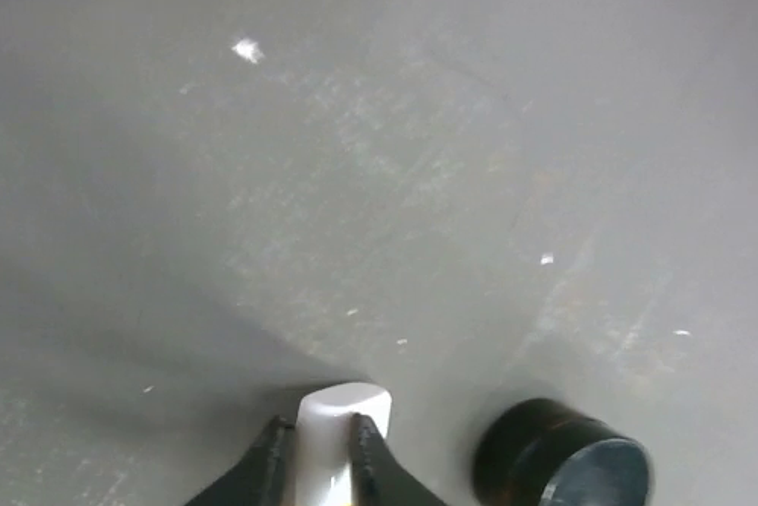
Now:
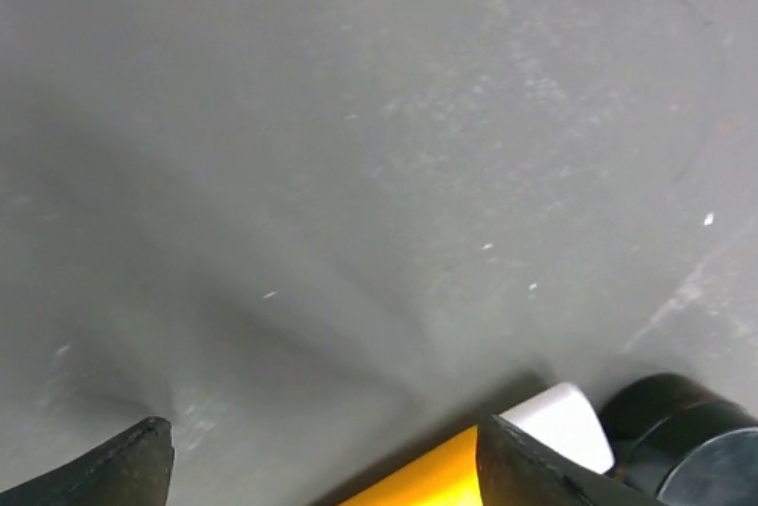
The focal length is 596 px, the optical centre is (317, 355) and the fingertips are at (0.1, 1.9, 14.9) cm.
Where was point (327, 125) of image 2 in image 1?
[177, 225]
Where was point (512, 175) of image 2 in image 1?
[362, 245]
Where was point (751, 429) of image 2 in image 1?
[608, 440]
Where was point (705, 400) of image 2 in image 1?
[570, 418]
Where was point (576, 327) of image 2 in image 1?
[448, 371]
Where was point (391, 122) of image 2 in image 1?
[238, 215]
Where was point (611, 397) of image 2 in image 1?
[489, 426]
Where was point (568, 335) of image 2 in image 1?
[442, 379]
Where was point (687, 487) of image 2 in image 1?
[562, 502]
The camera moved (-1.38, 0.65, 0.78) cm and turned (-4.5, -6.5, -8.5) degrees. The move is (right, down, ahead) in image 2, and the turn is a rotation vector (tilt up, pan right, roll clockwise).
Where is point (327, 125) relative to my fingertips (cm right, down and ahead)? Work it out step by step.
Match in image 1: (177, 225)
Lens distortion: small
With the camera's turn undone = (177, 225) rotated by (4.5, 6.5, 8.5) degrees = (268, 163)
Disparity in x = 268 − 327 = -59 px
Pixels from centre = 268 − 317 = -49 px
Depth = (focal length × move right − pixels from centre × move ahead) / disparity = (596 × (-1.38) − (-49) × 0.78) / (-59) = (-822.48 − (-38.22)) / (-59) = -784.26 / (-59) = 13.3 cm
Right of the camera = (x − centre x) × depth / focal length = (327 − 317) × 13.3 / 596 = 0.2 cm
Down from the camera = (y − centre y) × depth / focal length = (125 − 355) × 13.3 / 596 = -5.1 cm
From the fingertips = (right, down, depth) − fingertips = (0.2, -5.1, 13.3) − (0.1, 1.9, 14.9) = (0.1, -7.0, -1.6) cm
Would closing now pinch that exact spot? no
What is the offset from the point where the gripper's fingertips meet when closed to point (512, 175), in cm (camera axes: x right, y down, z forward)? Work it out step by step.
Match in image 1: (362, 245)
Lens distortion: small
With the camera's turn undone = (362, 245) rotated by (4.5, 6.5, 8.5) degrees = (452, 207)
Disparity in x = 452 − 512 = -60 px
Pixels from centre = 452 − 317 = 135 px
Depth = (focal length × move right − pixels from centre × move ahead) / disparity = (596 × (-1.38) − 135 × 0.78) / (-60) = (-822.48 − 105.3) / (-60) = -927.78 / (-60) = 15.5 cm
Right of the camera = (x − centre x) × depth / focal length = (512 − 317) × 15.5 / 596 = 5.1 cm
Down from the camera = (y − centre y) × depth / focal length = (175 − 355) × 15.5 / 596 = -4.7 cm
From the fingertips = (right, down, depth) − fingertips = (5.1, -4.7, 15.5) − (0.1, 1.9, 14.9) = (5.0, -6.6, 0.6) cm
Would closing now pinch that exact spot? no
